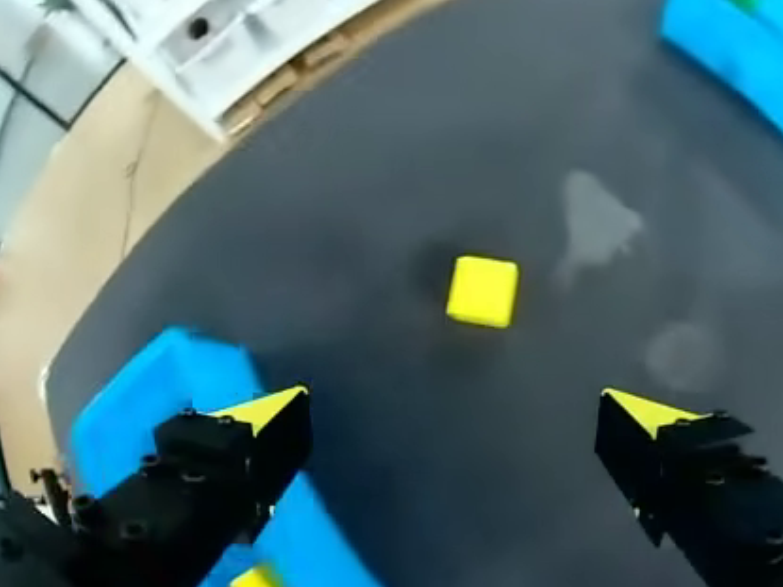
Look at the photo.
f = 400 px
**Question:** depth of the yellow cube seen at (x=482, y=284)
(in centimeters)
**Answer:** It's roughly 20.6 cm from the lens.

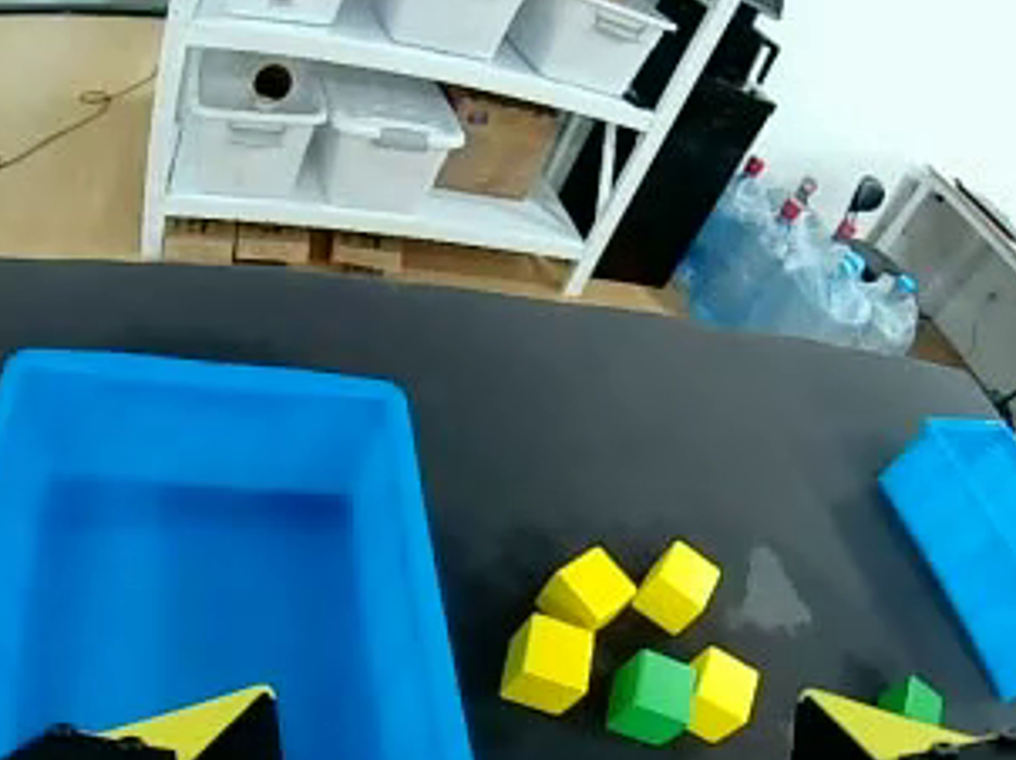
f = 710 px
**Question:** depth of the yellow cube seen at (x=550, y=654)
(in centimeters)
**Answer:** It's roughly 29.0 cm from the lens.

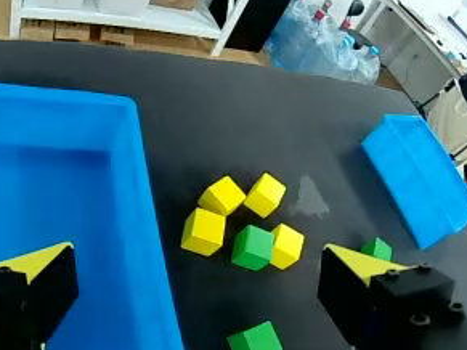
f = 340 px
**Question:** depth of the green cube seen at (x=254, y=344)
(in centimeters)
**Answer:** It's roughly 22.7 cm from the lens.

